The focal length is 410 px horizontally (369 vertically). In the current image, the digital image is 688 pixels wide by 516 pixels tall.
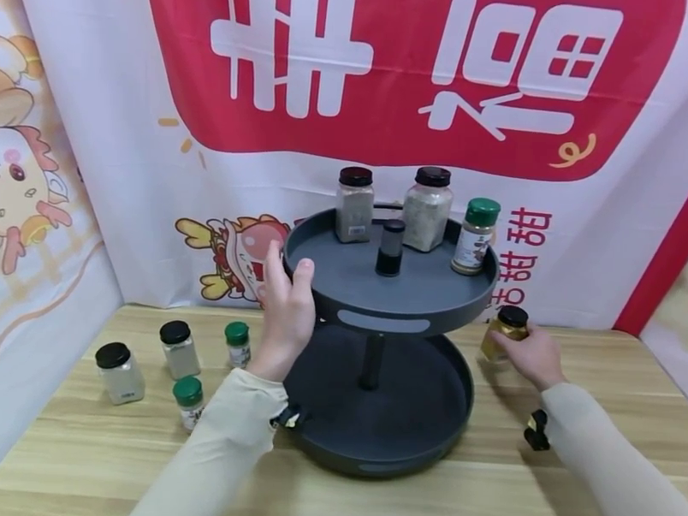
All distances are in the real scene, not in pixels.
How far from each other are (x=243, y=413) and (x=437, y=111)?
50.6 cm

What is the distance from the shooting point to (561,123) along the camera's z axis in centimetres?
59.9

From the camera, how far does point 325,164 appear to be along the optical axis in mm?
649

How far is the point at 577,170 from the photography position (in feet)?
2.035

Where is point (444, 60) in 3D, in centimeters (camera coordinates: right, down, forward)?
(13.6, -29.7, 55.4)

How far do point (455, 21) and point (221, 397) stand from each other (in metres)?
0.560

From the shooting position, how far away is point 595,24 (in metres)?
0.515

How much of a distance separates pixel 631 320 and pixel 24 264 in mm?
1045

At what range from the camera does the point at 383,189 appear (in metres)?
0.662

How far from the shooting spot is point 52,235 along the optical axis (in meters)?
0.611

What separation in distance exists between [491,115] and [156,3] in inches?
18.59

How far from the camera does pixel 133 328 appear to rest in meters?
0.746

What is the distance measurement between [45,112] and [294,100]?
1.158ft

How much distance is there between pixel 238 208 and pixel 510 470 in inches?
23.50

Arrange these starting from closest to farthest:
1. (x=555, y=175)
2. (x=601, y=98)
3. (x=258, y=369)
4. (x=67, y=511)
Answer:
1. (x=258, y=369)
2. (x=67, y=511)
3. (x=601, y=98)
4. (x=555, y=175)

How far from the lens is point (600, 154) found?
1.977 ft

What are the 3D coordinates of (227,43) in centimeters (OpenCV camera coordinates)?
(-15.9, -32.3, 54.9)

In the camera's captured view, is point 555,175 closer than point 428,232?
No

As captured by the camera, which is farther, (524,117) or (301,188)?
(301,188)

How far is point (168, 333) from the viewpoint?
623mm

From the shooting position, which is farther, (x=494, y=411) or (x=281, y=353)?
(x=494, y=411)

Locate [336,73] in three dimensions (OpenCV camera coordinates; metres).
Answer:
(-0.011, -0.279, 0.554)

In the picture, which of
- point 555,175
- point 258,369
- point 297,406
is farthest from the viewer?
point 555,175
